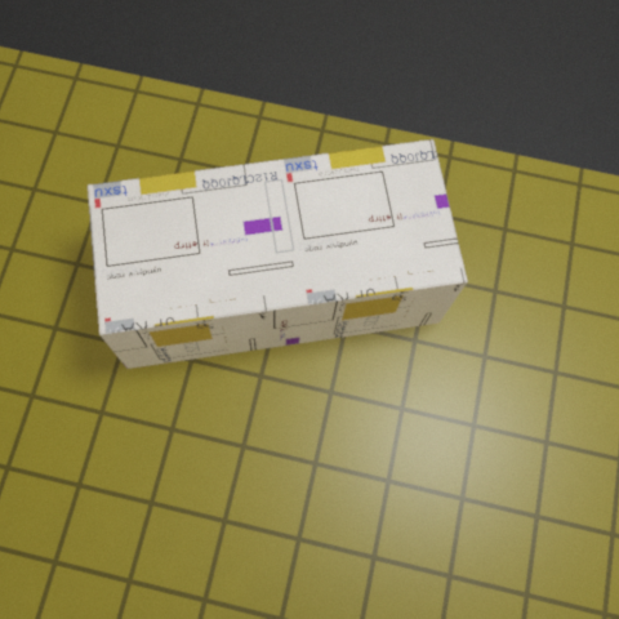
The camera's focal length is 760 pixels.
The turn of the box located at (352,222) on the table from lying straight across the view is 9 degrees.
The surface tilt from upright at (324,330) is 0 degrees.
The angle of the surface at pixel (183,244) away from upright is 90 degrees.
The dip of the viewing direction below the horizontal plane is 72 degrees.
